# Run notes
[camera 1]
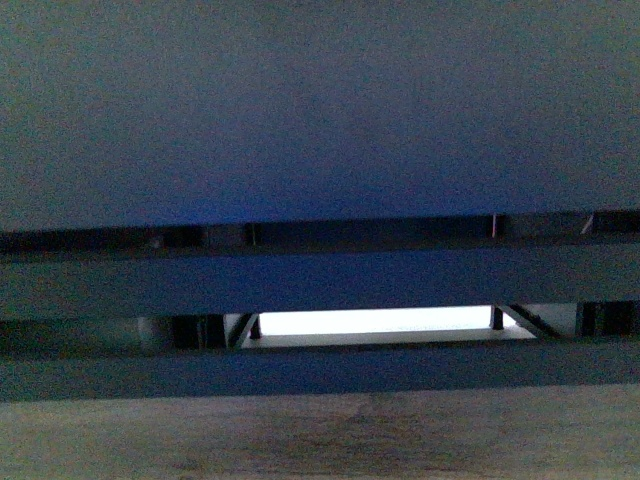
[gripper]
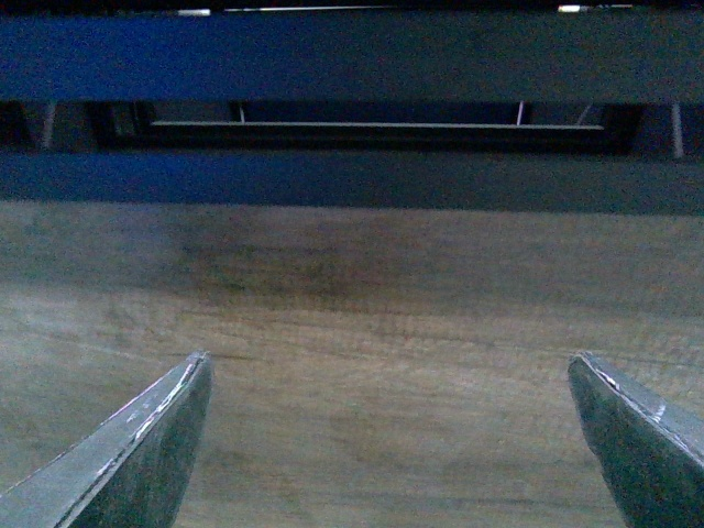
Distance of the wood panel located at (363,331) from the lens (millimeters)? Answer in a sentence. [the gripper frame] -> Relative to the camera, the wood panel located at (363,331) sits at a depth of 249 millimetres.
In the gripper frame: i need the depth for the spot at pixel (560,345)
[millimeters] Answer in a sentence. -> In camera coordinates, the spot at pixel (560,345) has a depth of 239 millimetres.
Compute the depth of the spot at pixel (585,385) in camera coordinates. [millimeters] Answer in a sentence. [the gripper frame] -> The range from the camera to the spot at pixel (585,385) is 94 millimetres.
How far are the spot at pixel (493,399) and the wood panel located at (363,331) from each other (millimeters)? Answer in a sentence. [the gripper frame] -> From the spot at pixel (493,399) to the wood panel located at (363,331) it is 91 millimetres.
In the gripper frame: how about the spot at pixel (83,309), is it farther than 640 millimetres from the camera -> no
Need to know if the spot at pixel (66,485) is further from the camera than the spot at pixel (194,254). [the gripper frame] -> no
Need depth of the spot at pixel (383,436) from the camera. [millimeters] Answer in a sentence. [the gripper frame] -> The camera sees the spot at pixel (383,436) at a depth of 288 millimetres.
